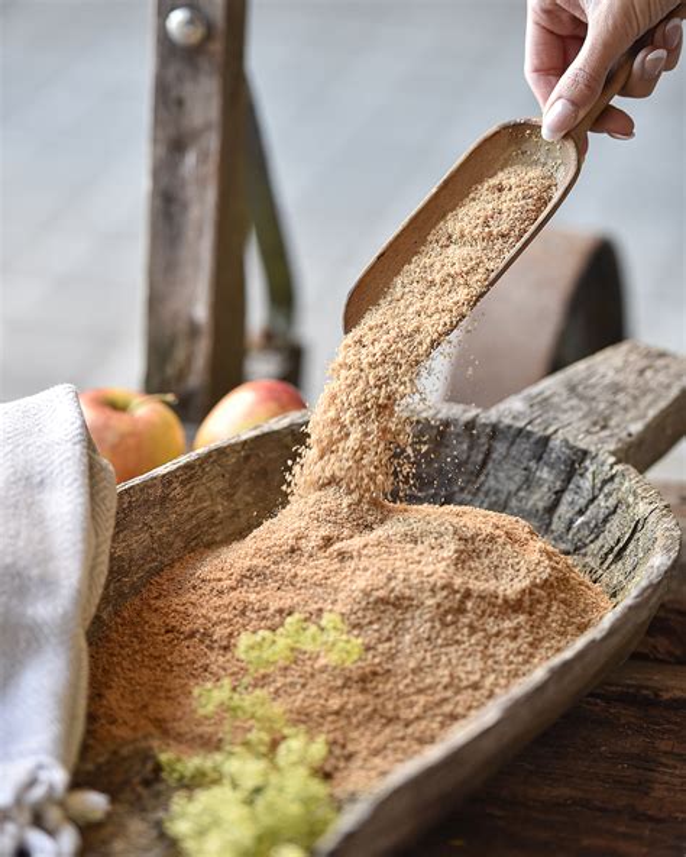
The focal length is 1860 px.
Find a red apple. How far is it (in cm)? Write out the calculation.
Position in the image: (248, 410)
Edges: (193, 442), (294, 387)
Size in pixels = √((294 - 193)² + (442 - 387)²) = 115 px
Physical size ≈ 7.3 cm
Depth = focal length · physical size / size in pixels = 1860 · 7.3 / 115 = 118.1 cm
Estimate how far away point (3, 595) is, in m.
0.832
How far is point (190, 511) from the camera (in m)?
1.006
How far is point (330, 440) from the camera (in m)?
0.996
